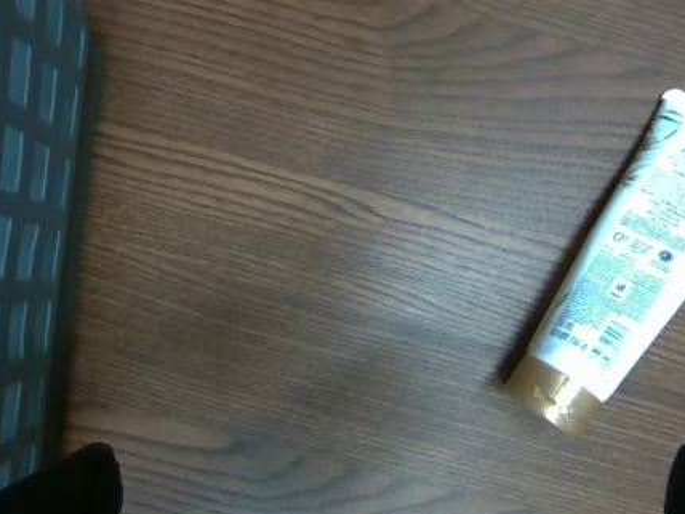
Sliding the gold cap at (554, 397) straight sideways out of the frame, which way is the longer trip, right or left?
Left
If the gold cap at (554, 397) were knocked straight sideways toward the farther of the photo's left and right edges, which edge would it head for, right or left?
Left
